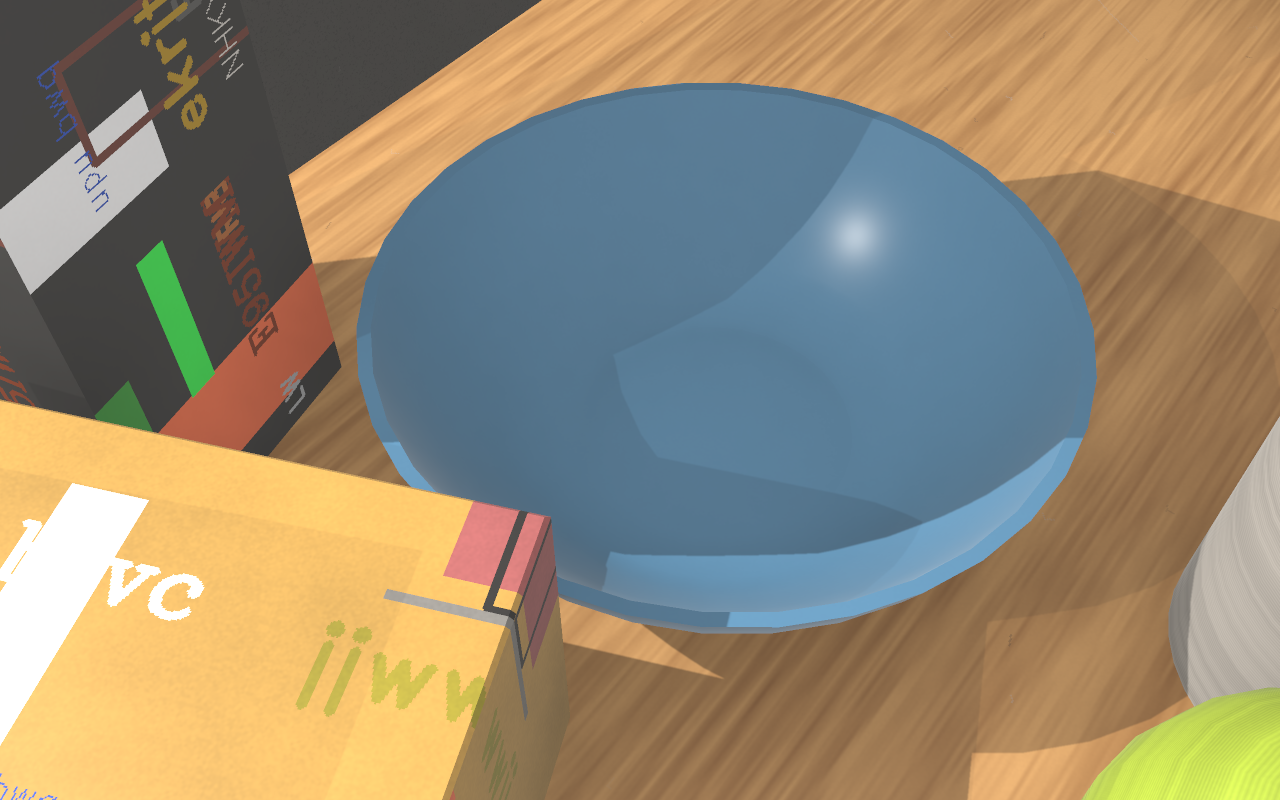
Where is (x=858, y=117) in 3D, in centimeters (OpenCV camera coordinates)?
(5.4, -6.9, 31.1)

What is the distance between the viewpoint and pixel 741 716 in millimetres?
260

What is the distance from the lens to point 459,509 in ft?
0.665

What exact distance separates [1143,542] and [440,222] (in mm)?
176

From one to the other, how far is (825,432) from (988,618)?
2.25 inches

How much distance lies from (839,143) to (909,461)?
0.083m

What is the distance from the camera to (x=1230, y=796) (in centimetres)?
17.9

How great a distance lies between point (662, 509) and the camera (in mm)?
287

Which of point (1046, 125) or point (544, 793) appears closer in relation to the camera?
point (544, 793)

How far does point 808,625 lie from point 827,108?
0.143m

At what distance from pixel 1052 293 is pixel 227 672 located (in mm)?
187

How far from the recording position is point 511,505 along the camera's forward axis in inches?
10.78

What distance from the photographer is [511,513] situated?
202 millimetres

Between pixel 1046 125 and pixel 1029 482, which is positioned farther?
pixel 1046 125

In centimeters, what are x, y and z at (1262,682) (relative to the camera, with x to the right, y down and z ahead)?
(11.7, 5.3, 23.8)

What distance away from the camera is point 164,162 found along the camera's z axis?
0.233 metres

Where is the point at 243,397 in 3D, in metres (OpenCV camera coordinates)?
(-0.088, -0.001, 0.283)

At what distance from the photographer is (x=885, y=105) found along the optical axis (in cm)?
38.7

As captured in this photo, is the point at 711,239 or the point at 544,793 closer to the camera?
the point at 544,793

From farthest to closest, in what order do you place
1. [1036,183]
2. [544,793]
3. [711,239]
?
1. [1036,183]
2. [711,239]
3. [544,793]

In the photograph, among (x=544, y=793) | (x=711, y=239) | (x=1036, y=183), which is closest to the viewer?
(x=544, y=793)

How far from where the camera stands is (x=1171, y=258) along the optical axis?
0.344 m

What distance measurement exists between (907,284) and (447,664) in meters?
0.171
